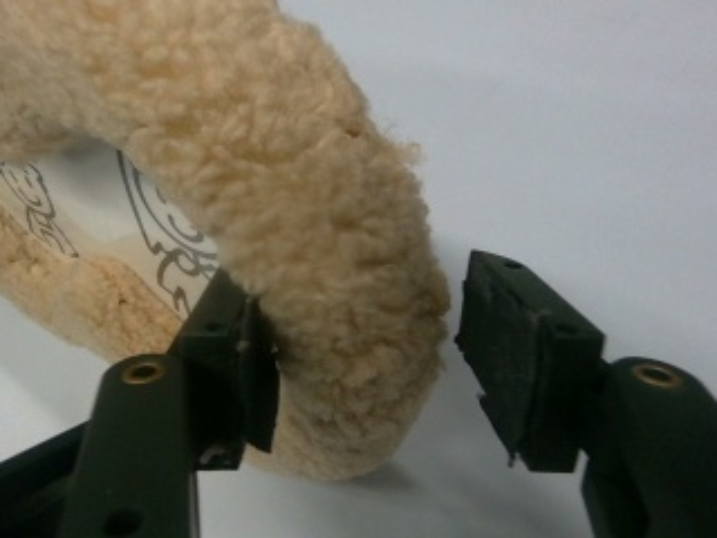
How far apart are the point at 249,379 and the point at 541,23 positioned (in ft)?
0.881

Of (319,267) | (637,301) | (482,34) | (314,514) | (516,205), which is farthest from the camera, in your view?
(482,34)

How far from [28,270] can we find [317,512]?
0.457 ft

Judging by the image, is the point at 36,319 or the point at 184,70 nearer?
the point at 184,70

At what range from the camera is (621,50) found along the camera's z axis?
24.4cm

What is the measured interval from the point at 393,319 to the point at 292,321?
1.6 cm

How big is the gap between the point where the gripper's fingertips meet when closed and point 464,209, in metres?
0.101

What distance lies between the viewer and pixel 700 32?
0.244 metres

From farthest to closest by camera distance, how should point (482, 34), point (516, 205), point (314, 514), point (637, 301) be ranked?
1. point (482, 34)
2. point (516, 205)
3. point (637, 301)
4. point (314, 514)

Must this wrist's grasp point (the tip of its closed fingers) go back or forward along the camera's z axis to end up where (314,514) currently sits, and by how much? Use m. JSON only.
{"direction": "forward", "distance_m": 0.028}

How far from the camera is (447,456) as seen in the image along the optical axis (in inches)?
5.74

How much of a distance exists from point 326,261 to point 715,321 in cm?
14.4

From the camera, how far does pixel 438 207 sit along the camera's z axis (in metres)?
0.202

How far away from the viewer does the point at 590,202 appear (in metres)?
0.193

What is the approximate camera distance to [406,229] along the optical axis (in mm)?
80

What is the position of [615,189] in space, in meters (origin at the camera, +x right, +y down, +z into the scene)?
(0.098, -0.031, 0.195)

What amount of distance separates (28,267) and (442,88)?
203 mm

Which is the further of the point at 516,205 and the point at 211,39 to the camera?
the point at 516,205

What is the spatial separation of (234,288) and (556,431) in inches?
2.22

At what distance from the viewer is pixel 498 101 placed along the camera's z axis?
23.4cm

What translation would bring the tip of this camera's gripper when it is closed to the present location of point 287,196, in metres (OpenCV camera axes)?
(-0.011, -0.018, -0.039)

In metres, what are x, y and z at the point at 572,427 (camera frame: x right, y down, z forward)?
(0.032, 0.024, 0.076)

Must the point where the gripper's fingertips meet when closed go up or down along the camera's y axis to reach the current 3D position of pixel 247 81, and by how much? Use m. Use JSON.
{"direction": "up", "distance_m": 0.035}

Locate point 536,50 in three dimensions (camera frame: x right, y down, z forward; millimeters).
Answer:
(90, -111, 253)

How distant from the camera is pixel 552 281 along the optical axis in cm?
17.5

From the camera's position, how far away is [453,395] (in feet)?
0.512

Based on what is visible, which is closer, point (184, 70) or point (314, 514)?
point (184, 70)
